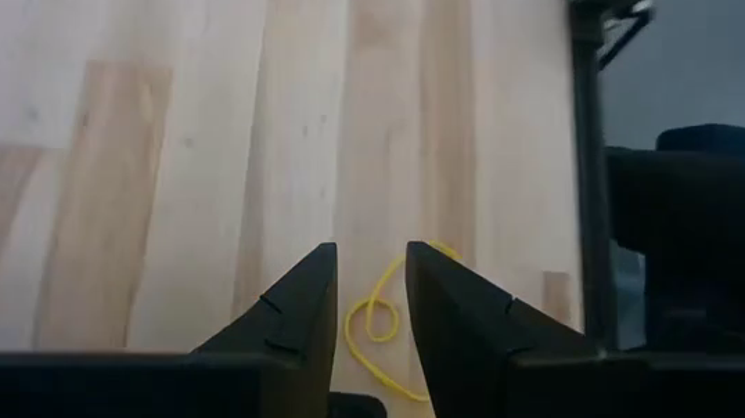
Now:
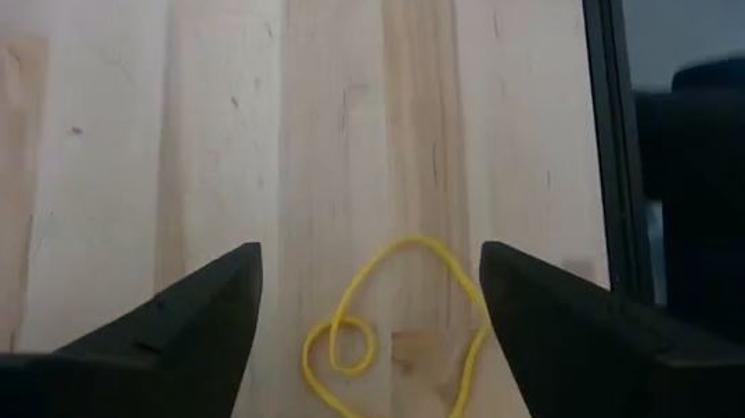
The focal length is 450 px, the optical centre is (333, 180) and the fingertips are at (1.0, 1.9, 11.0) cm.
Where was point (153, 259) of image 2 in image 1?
[237, 243]
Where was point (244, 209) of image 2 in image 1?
[308, 212]
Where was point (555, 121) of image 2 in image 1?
[545, 166]
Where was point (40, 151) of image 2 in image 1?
[161, 155]
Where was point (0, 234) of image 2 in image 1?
[128, 214]
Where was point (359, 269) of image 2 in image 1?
[390, 264]
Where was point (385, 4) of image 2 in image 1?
[421, 66]
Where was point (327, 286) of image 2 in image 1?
[366, 274]
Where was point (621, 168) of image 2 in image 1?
[593, 210]
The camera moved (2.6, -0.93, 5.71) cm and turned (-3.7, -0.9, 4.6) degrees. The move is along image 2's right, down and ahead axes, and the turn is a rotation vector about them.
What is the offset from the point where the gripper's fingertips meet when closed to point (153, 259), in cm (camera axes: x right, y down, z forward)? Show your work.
In image 1: (237, 243)
Lens distortion: small
With the camera's turn undone = (237, 243) rotated by (3.7, 0.9, -4.6) degrees = (249, 221)
Shift in x = 249 − 153 = 96 px
Pixels from centre = 249 − 333 = -84 px
Depth = (focal length × move right − pixels from centre × move ahead) / shift = (450 × 2.6 − (-84) × 5.71) / 96 = (1170 − (-479.64)) / 96 = 1649.64 / 96 = 17.2 cm
Right of the camera = (x − centre x) × depth / focal length = (153 − 333) × 17.2 / 450 = -6.9 cm
Down from the camera = (y − centre y) × depth / focal length = (259 − 180) × 17.2 / 450 = 3.0 cm
From the fingertips = (right, down, depth) − fingertips = (-6.9, 3.0, 17.2) − (1.0, 1.9, 11.0) = (-7.9, 1.1, 6.2) cm
If I closed now, would that point be between the fingertips? no
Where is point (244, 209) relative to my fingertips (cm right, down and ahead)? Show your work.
In image 1: (308, 212)
Lens distortion: small
With the camera's turn undone = (308, 212) rotated by (3.7, 0.9, -4.6) degrees = (317, 185)
Shift in x = 317 − 244 = 73 px
Pixels from centre = 317 − 333 = -16 px
Depth = (focal length × move right − pixels from centre × move ahead) / shift = (450 × 2.6 − (-16) × 5.71) / 73 = (1170 − (-91.36)) / 73 = 1261.36 / 73 = 17.3 cm
Right of the camera = (x − centre x) × depth / focal length = (244 − 333) × 17.3 / 450 = -3.4 cm
Down from the camera = (y − centre y) × depth / focal length = (209 − 180) × 17.3 / 450 = 1.1 cm
From the fingertips = (right, down, depth) − fingertips = (-3.4, 1.1, 17.3) − (1.0, 1.9, 11.0) = (-4.4, -0.8, 6.3) cm
If I closed now, would that point be between the fingertips? no
